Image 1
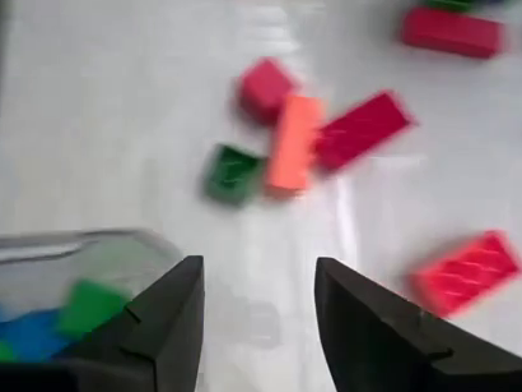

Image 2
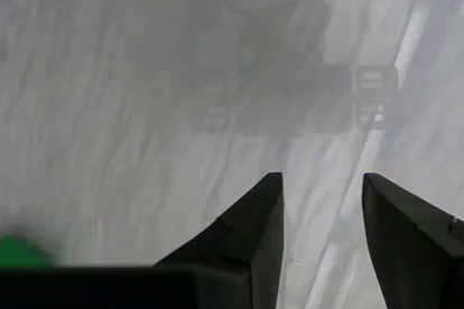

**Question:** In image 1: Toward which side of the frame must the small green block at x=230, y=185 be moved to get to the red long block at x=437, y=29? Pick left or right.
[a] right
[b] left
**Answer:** a

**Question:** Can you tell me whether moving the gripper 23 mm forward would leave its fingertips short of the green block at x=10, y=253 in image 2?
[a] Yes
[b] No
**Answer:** a

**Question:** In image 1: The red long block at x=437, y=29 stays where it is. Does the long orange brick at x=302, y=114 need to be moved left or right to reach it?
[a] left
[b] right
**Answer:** b

